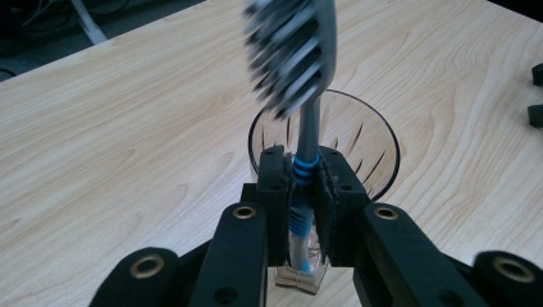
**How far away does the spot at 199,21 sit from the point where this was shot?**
371 mm

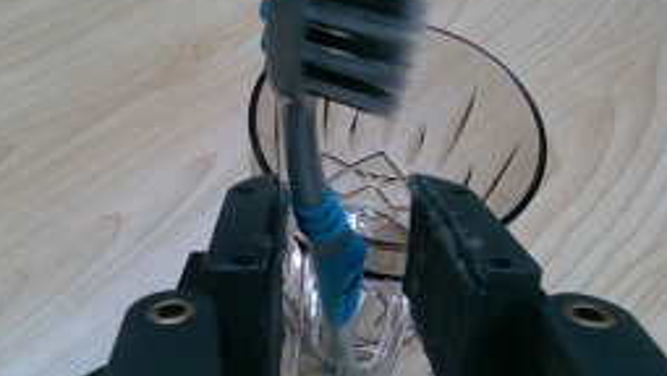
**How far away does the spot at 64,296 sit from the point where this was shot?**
214 mm

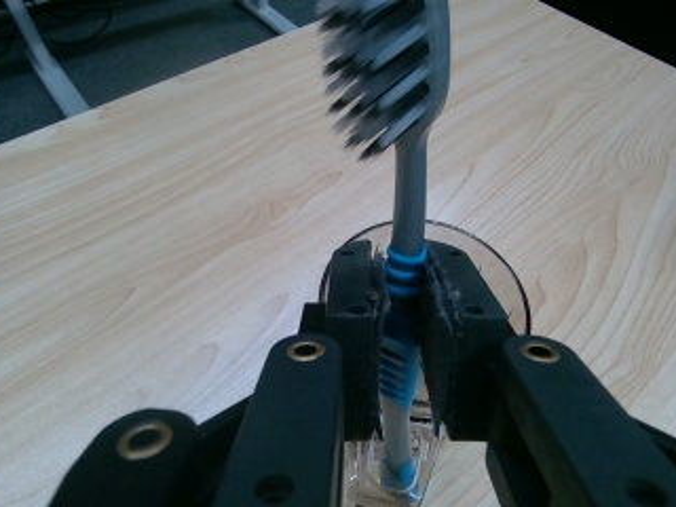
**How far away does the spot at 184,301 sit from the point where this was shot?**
275 mm

